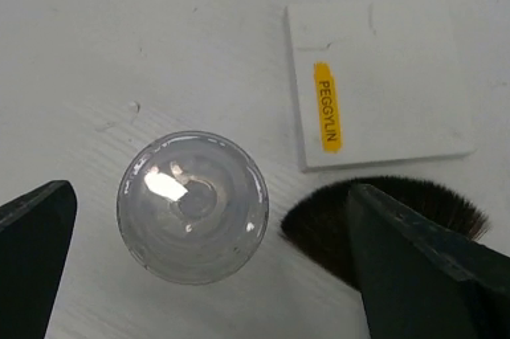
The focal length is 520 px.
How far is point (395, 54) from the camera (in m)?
0.232
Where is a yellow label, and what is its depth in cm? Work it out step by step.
Pixel: (327, 107)
Endpoints: (322, 62), (333, 151)
Size in pixels = √((333 - 322)² + (151 - 62)²) = 90 px
True size ≈ 4.0 cm
Distance from the camera = focal length · true size / size in pixels = 520 · 4.0 / 90 = 23.1 cm
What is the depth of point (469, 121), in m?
0.228
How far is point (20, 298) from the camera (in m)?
0.114
